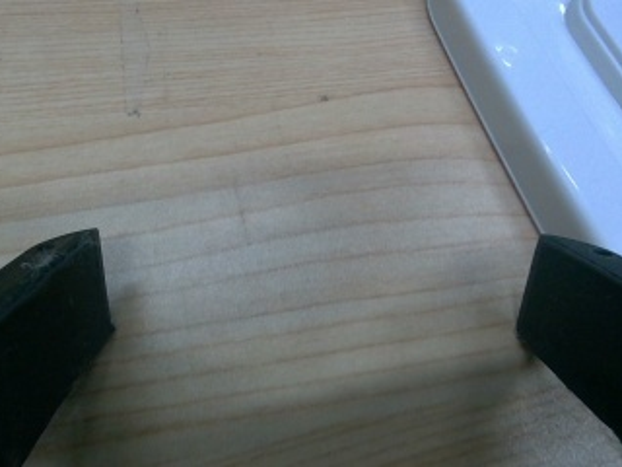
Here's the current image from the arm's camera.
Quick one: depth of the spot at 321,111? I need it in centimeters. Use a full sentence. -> Along the camera's viewing axis, the spot at 321,111 is 12.3 centimeters out.
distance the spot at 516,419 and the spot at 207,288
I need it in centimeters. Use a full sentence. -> The distance from the spot at 516,419 to the spot at 207,288 is 7.3 centimeters.
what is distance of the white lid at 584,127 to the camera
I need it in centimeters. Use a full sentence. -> The white lid at 584,127 sits 11.3 centimeters from the camera.
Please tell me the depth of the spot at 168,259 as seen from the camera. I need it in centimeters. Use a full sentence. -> The z-distance from the camera to the spot at 168,259 is 10.0 centimeters.
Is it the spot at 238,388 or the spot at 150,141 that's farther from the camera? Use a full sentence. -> Of the spot at 238,388 and the spot at 150,141, the one with the larger depth is the spot at 150,141.
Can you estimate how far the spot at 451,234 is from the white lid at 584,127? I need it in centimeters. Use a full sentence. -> Measured point to point, the white lid at 584,127 and the spot at 451,234 are 4.4 centimeters apart.
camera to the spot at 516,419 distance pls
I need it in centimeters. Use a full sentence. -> The camera is separated from the spot at 516,419 by 9.3 centimeters.
